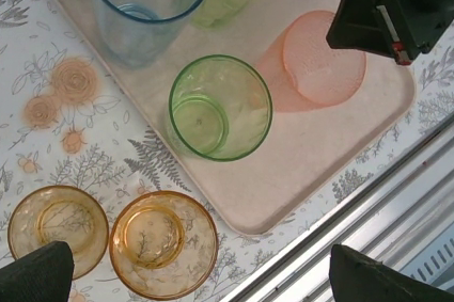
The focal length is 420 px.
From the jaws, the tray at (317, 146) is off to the right as seen in the photo.
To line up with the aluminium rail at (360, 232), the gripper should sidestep right.
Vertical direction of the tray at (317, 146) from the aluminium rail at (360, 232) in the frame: up
